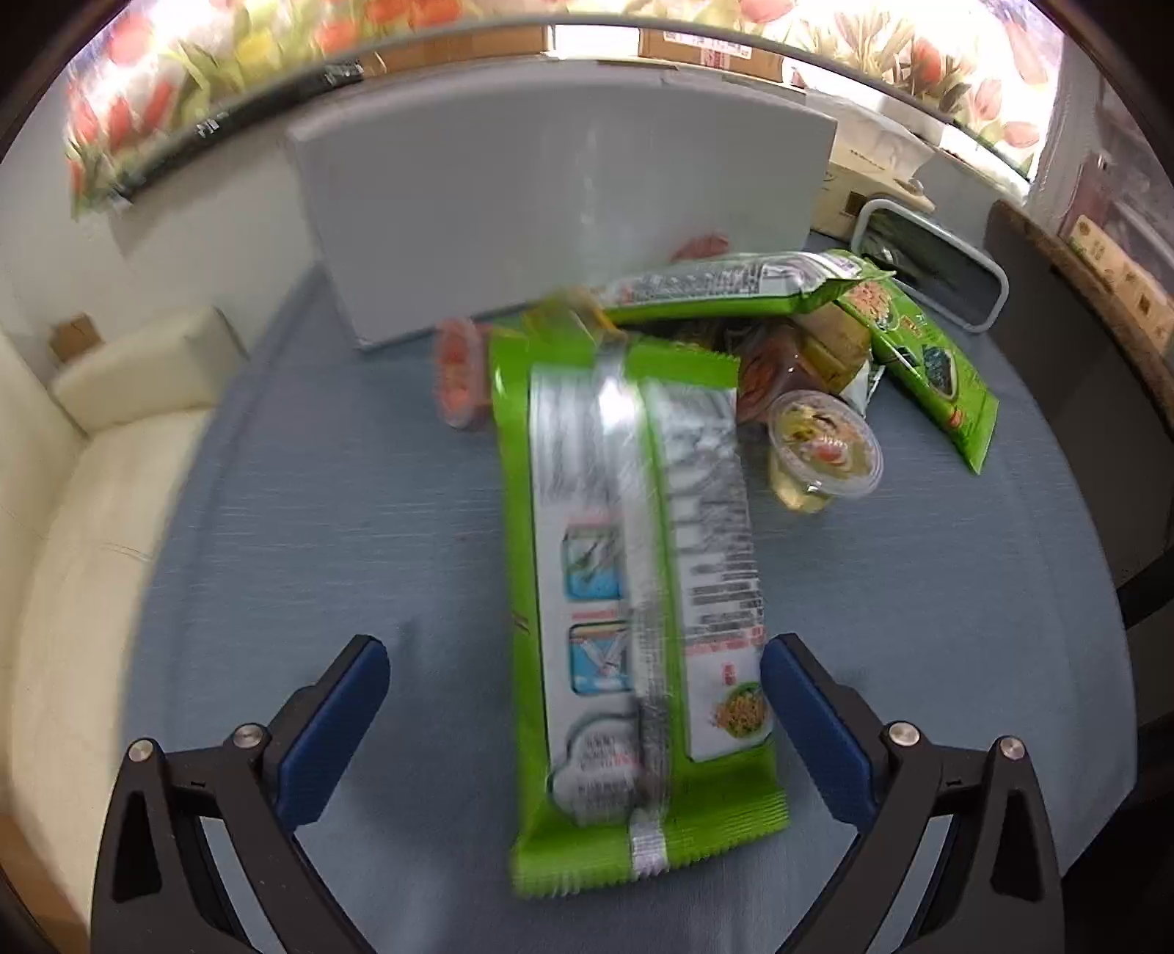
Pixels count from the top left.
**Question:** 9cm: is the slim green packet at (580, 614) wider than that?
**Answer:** no

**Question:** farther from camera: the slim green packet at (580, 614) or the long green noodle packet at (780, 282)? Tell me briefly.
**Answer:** Looks like the long green noodle packet.

